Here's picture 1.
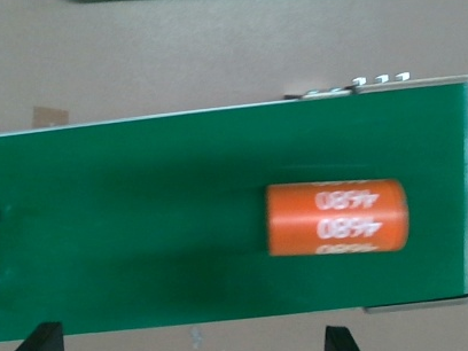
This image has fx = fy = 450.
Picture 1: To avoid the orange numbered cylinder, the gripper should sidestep left.
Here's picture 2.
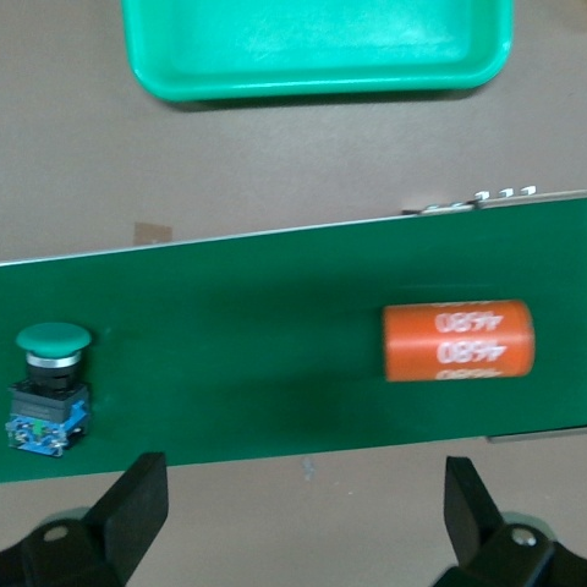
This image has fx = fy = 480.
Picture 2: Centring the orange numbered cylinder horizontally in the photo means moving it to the left.
